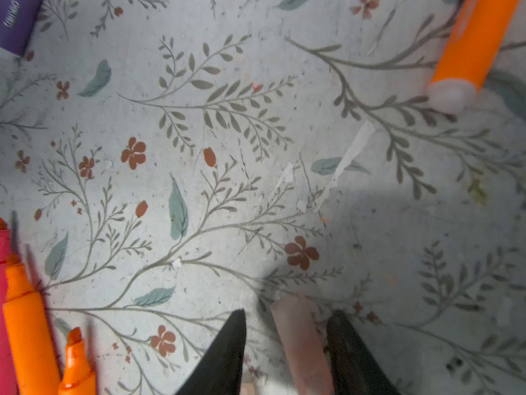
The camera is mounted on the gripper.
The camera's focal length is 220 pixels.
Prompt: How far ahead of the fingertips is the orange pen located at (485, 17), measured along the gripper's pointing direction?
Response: About 1.0 inches along the axis.

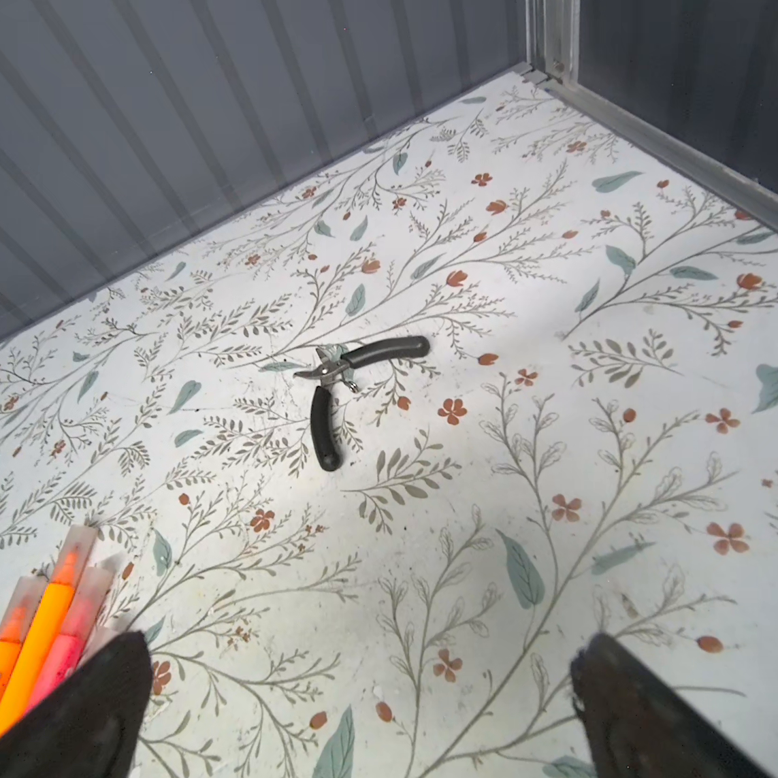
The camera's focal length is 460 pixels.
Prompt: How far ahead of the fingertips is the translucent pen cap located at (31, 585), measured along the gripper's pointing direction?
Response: About 6.0 inches along the axis.

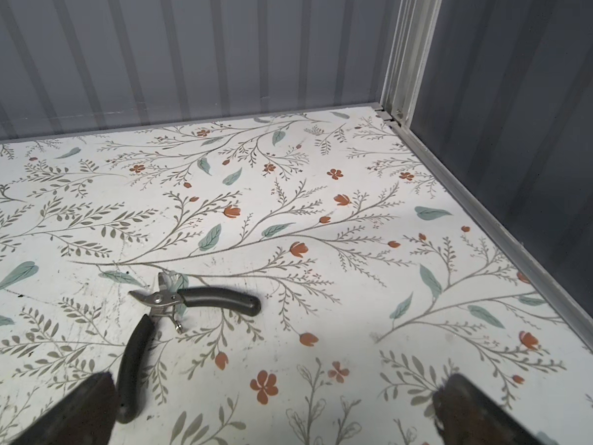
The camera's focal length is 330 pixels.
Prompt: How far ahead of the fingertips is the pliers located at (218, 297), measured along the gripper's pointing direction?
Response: About 4.6 inches along the axis.

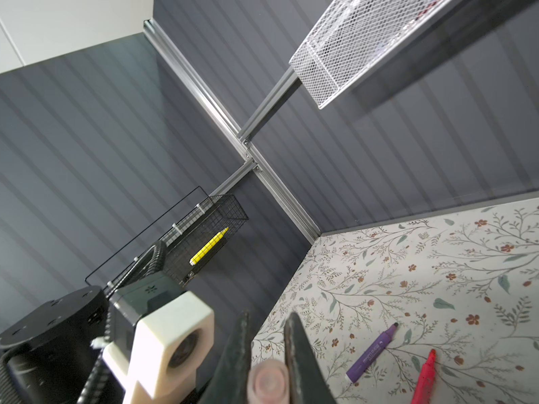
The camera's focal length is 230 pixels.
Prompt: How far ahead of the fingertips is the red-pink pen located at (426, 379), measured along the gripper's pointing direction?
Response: About 4.0 inches along the axis.

